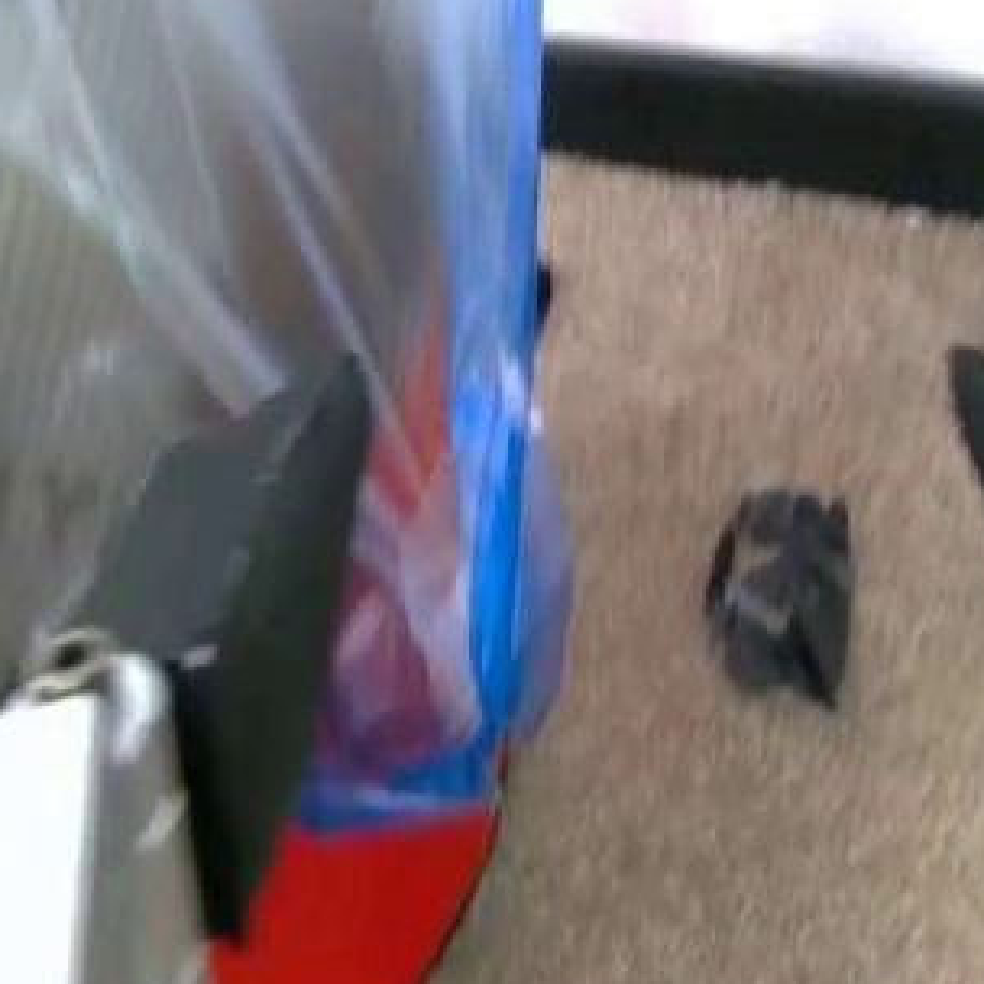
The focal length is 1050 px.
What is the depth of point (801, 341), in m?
0.451
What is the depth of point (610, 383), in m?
0.462
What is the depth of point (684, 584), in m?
0.390
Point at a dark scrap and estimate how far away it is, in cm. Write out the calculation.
Location: (784, 587)
Opposite edges: (706, 589), (851, 600)
Size in pixels = √((851 − 706)² + (600 − 589)²) = 145 px
Actual size ≈ 5.1 cm
Depth = focal length × actual size / size in pixels = 1050 × 5.1 / 145 = 36.9 cm
